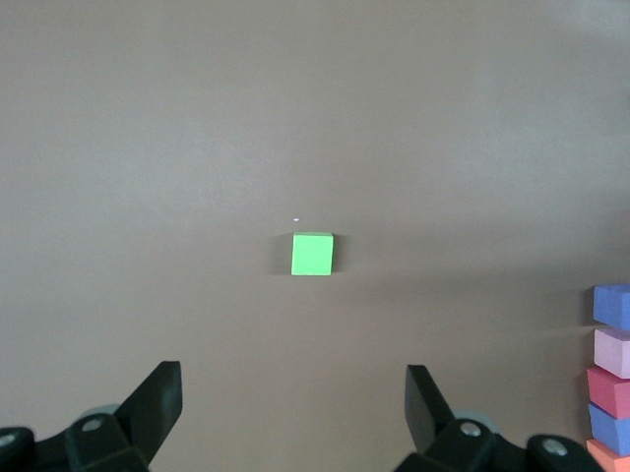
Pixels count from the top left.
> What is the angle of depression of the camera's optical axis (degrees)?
85°
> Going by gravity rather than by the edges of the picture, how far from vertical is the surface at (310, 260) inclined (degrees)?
90°
